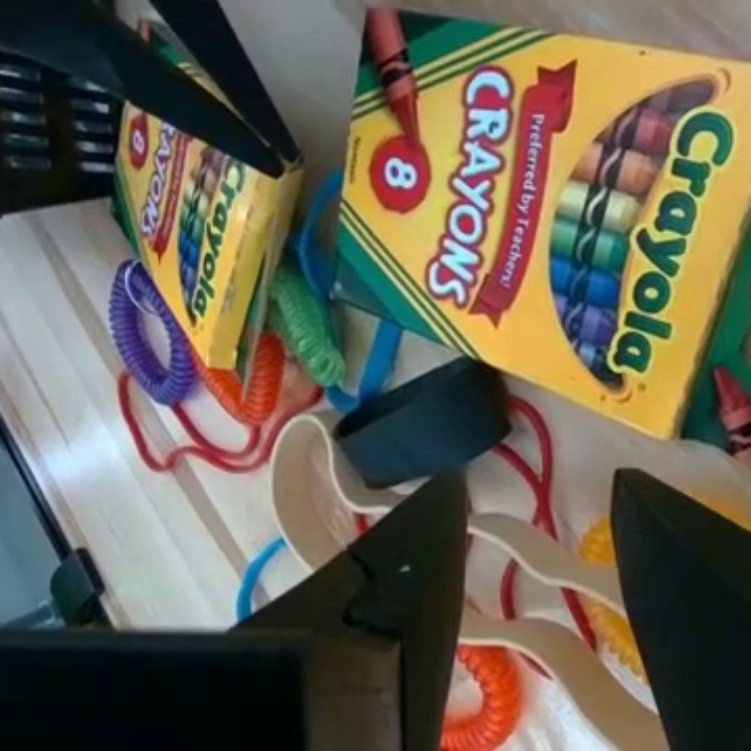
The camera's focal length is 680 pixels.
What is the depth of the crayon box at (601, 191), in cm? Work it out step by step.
Actual size ≈ 6.9 cm
Edges: (545, 387), (644, 46)
Size in the image = √((644 − 545)² + (387 − 46)²) = 355 px
Depth = focal length × actual size ÷ size in the image = 680 × 6.9 ÷ 355 = 13.2 cm
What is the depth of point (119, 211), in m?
0.25
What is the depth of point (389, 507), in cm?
18.0
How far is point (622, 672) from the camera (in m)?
0.17
